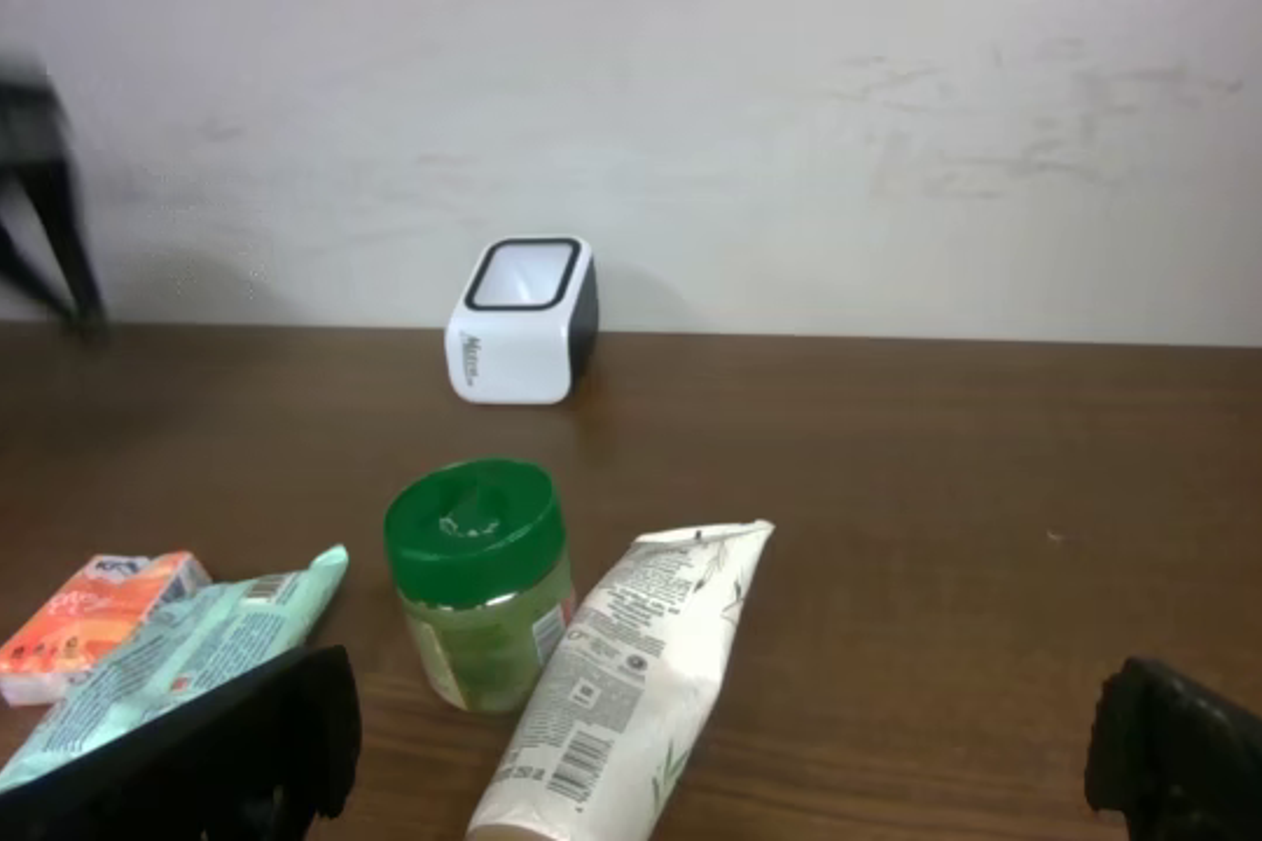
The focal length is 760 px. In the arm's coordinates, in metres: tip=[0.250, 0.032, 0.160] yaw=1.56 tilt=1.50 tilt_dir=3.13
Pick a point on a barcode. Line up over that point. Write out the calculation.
Barcode: at (576, 774)
Where the gripper would land: below the image
Gap right in the image ≈ -0.050 m
Gap up in the image ≈ 0.082 m
Image right, in the arm's axes = (cos(yaw), sin(yaw)) = (cos(1.56), sin(1.56)) = (0.011, 1.000)
Image up, in the arm's axes = (-sin(yaw), cos(yaw)) = (-1.000, 0.011)
Move = gap right * image right + gap up * image up = -0.050 * (0.011, 1.000) + 0.082 * (-1.000, 0.011) = (-0.083, -0.049) m
Target = tip + move = (0.250, 0.032) + (-0.083, -0.049) = (0.167, -0.017) m
Distance to move = sqrt((-0.083)^2 + (-0.049)^2) = 0.096 m
Lined up before the move (within 0.02 m)? 0.096 >= 0.02, so no
